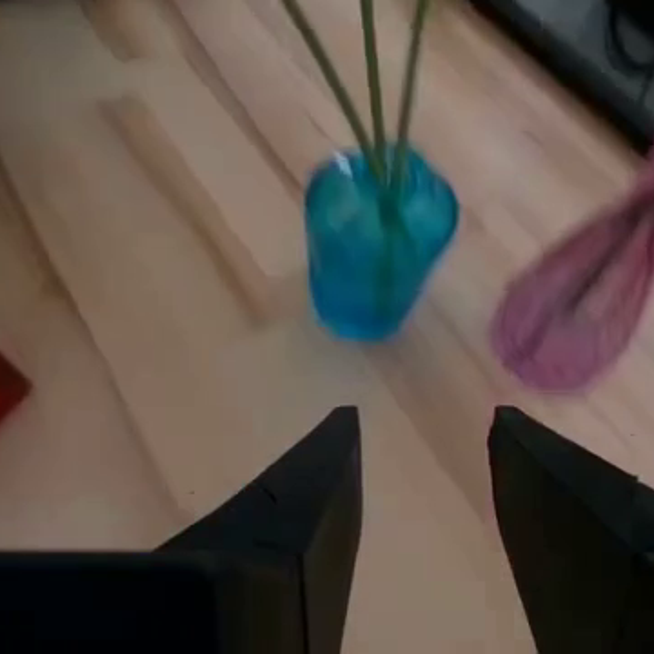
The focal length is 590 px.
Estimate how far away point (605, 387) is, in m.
0.323
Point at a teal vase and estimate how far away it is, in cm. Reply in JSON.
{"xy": [378, 235], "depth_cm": 25.1}
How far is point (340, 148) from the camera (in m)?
0.392
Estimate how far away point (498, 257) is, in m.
0.362
